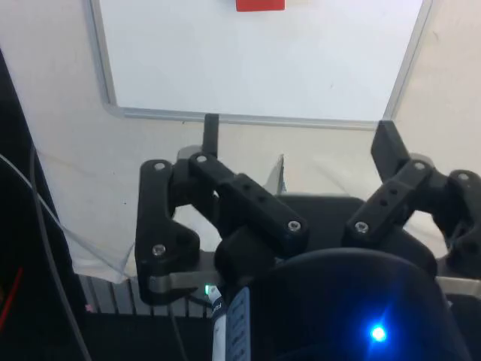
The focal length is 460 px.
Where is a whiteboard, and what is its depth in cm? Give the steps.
Pixel: (318, 62)
Edge pixels: (102, 62), (409, 62)
Apparent size = 409 − 102 = 307 px
Actual size ≈ 37.9 cm
Depth = focal length × actual size ÷ apparent size = 460 × 37.9 ÷ 307 = 56.8 cm
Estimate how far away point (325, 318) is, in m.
0.105
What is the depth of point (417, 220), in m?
0.800
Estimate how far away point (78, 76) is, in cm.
59.1
